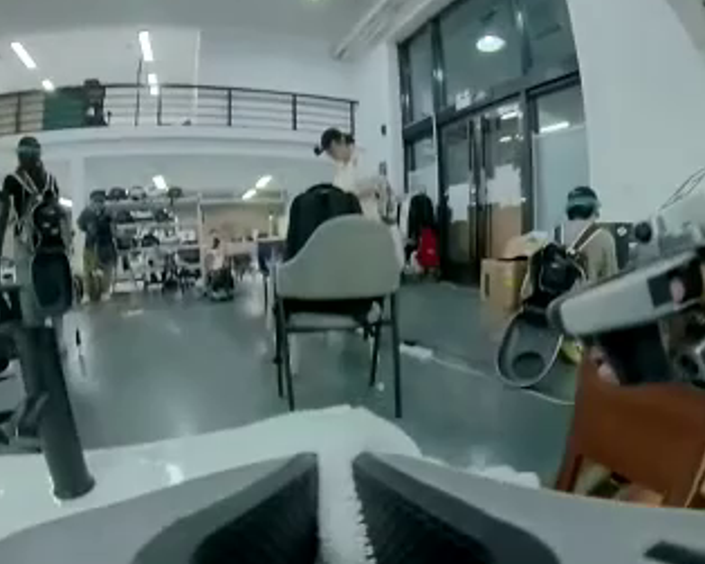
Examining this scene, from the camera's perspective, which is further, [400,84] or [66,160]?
[400,84]

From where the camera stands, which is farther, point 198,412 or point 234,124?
point 234,124

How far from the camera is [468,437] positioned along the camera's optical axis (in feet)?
3.980

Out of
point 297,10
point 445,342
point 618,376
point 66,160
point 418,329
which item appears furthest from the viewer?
point 297,10

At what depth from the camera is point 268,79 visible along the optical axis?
5.851 meters

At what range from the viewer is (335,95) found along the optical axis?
6.466 metres

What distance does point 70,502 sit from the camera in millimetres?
244

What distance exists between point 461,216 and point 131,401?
477.6cm

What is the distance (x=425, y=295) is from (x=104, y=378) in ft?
11.479

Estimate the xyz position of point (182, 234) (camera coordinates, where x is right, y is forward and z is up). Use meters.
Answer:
(-3.060, 5.672, 0.869)

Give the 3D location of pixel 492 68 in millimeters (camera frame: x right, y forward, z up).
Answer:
(2005, 4186, 2999)

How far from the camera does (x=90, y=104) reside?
14.905 ft

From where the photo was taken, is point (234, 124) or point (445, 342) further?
point (234, 124)

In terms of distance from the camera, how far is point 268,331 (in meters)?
2.756

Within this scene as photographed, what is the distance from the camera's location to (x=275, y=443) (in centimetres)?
36.8

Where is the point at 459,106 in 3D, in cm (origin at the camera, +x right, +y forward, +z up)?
(160.4, 465.0, 260.0)

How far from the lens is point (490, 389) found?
5.271 feet

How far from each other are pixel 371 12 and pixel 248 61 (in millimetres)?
2453

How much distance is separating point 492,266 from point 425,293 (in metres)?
1.028

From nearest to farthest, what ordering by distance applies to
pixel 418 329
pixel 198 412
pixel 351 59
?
pixel 198 412
pixel 418 329
pixel 351 59

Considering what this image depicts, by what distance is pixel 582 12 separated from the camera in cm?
259.8

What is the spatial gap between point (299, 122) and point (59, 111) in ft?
14.526

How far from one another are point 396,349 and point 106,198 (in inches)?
228.80
